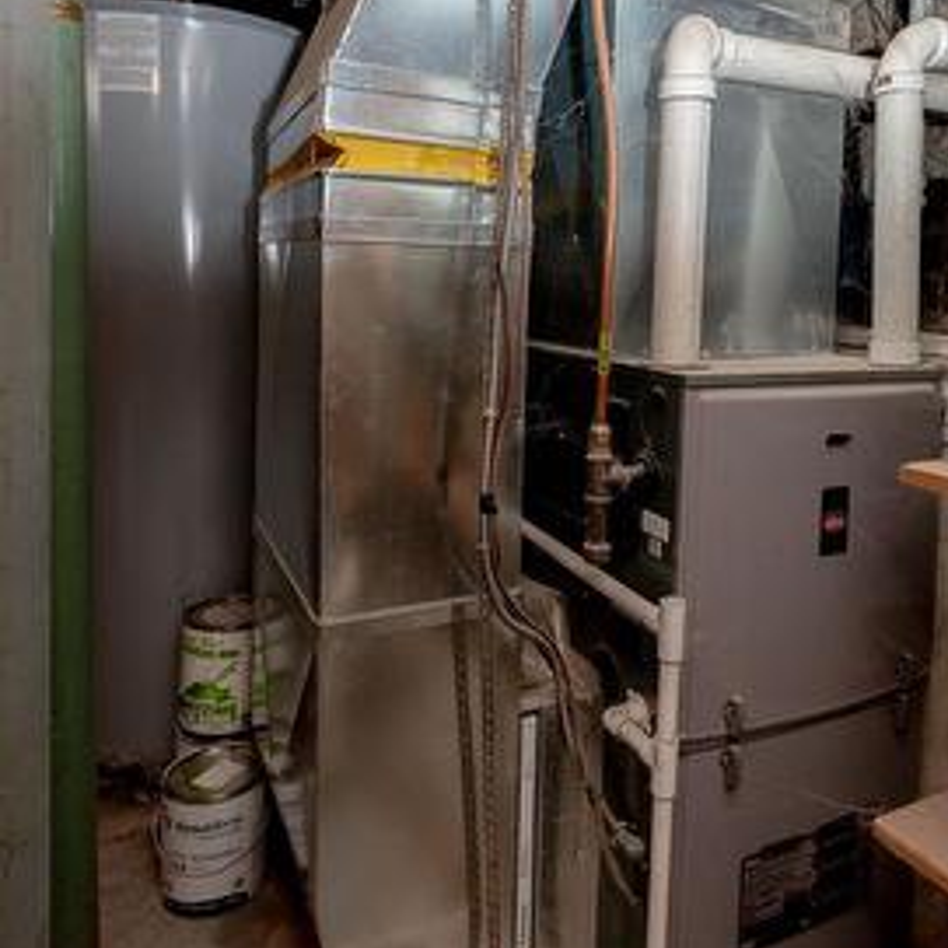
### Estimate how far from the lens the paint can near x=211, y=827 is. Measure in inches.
45.0 in

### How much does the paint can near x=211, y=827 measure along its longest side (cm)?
19.0 cm

